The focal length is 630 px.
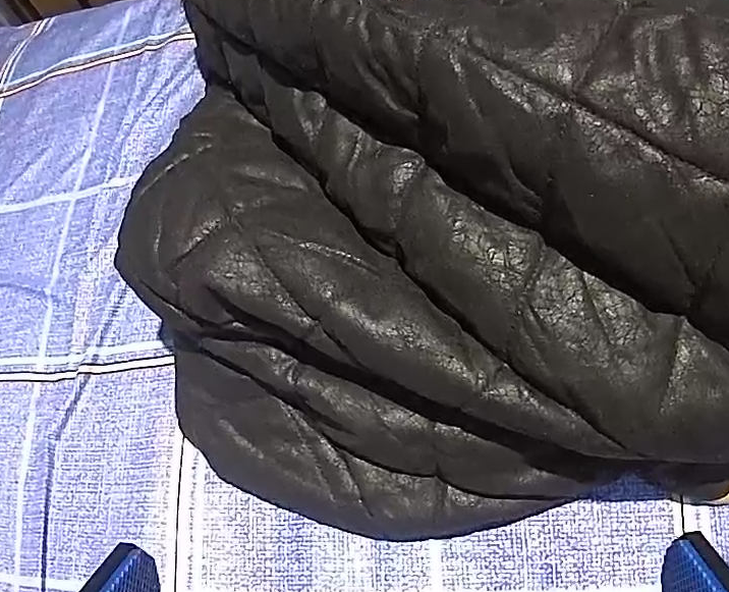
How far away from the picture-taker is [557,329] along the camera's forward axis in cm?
21.9

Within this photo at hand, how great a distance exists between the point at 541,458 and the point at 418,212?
13.1 centimetres

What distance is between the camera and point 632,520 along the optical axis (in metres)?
0.29

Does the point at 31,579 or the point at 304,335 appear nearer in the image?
the point at 304,335

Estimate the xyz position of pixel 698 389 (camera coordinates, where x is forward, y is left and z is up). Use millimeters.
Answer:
(208, -124, -33)

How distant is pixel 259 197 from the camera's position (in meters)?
0.29

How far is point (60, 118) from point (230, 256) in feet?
1.14

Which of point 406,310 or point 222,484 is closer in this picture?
point 406,310

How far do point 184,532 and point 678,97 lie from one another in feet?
1.07

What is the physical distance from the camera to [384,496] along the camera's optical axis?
0.978 ft

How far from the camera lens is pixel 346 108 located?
26.9 centimetres

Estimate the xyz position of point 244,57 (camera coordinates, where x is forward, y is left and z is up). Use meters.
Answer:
(0.332, 0.068, 0.135)

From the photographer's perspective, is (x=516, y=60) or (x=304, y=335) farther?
(x=304, y=335)

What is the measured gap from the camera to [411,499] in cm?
29.5

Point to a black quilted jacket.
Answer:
(516, 247)

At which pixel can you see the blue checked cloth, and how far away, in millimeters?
[7, 287], 441 millimeters

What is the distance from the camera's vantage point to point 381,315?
0.26 metres

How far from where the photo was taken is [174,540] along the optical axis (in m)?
0.33

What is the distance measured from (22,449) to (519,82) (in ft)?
1.27
